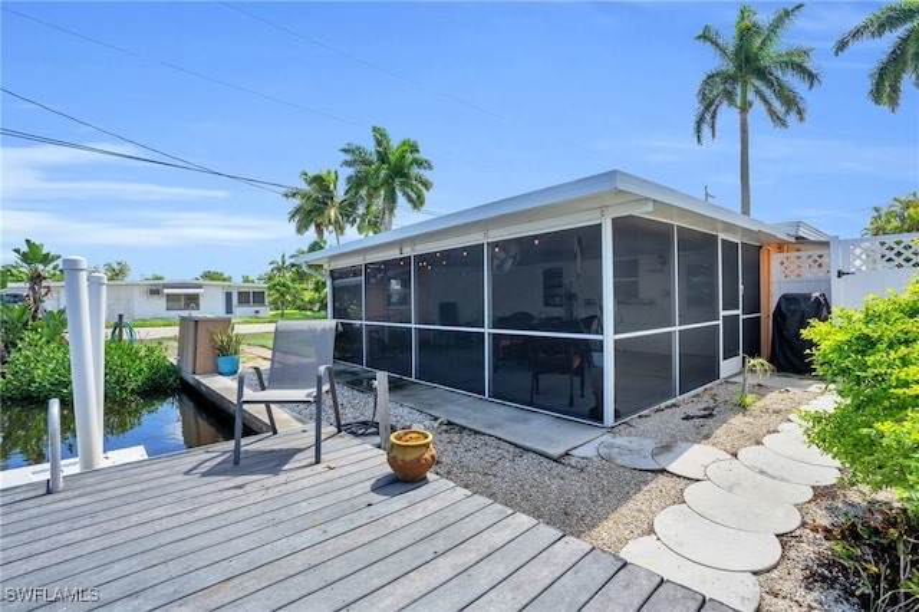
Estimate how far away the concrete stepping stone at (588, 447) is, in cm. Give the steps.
Edges: (568, 454), (612, 433)
True size ≈ 42.9 cm
Size in the image = √((612 − 568)² + (454 − 433)²) = 49 px
Focal length ≈ 420 px
Depth = focal length × true size ÷ size in the image = 420 × 42.9 ÷ 49 = 367.7 cm
